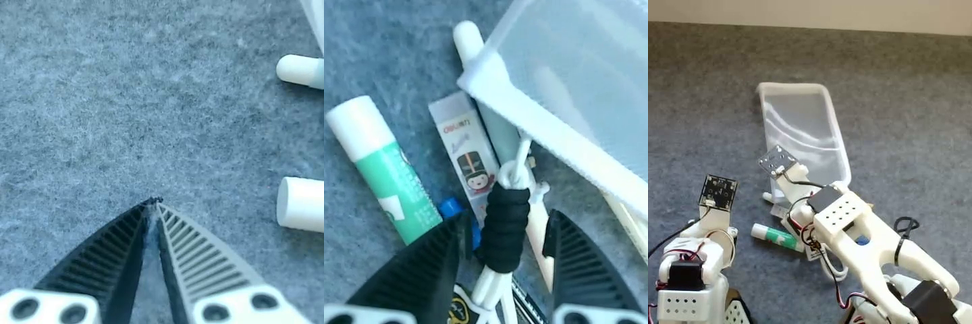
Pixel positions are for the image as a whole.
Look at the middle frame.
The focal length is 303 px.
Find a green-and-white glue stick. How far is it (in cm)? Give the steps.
Position in the image: (385, 168)
Edge pixels: (364, 180), (404, 155)
Apparent size = √((404 - 364)² + (180 - 155)²) = 47 px
True size ≈ 1.8 cm
Distance from the camera = focal length · true size / apparent size = 303 · 1.8 / 47 = 11.6 cm
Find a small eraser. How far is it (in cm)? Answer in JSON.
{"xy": [465, 159], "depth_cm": 12.2}
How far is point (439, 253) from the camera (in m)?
0.099
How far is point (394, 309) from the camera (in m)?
0.076
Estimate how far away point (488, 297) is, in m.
0.119
